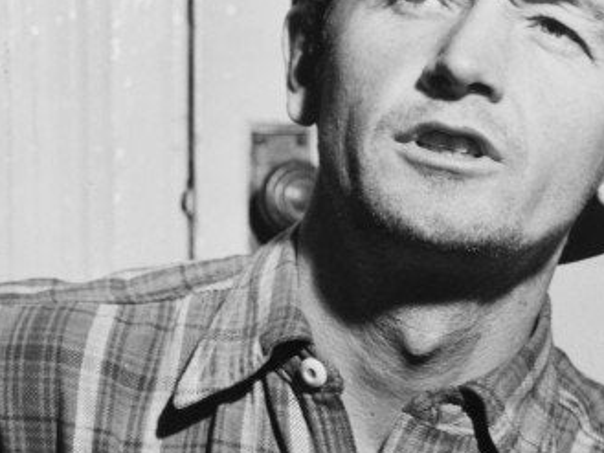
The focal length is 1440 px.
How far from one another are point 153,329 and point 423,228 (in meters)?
0.21

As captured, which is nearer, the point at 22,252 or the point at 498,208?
the point at 498,208

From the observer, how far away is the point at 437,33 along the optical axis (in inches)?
35.3

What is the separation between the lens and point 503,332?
98 cm

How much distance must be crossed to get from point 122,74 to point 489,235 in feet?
1.17

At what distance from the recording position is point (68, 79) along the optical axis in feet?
3.59

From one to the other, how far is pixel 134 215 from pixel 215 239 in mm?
66

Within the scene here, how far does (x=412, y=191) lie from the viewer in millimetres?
867

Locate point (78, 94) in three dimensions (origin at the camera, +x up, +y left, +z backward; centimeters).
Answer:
(10, 17, -109)

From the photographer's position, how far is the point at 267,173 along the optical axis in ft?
3.72

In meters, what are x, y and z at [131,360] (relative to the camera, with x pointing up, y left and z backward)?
(-0.09, 0.11, -0.95)

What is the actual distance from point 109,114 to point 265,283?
0.22 meters

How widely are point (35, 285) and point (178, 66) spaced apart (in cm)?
22

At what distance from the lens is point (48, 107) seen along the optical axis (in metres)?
1.09

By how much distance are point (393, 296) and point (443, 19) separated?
18 cm

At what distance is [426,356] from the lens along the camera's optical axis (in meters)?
0.96

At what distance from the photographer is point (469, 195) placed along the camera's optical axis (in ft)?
2.86

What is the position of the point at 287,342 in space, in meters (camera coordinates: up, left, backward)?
(-0.07, 0.01, -0.92)

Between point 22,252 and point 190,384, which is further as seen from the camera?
point 22,252

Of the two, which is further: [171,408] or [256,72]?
[256,72]

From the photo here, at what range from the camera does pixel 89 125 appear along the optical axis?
110 cm
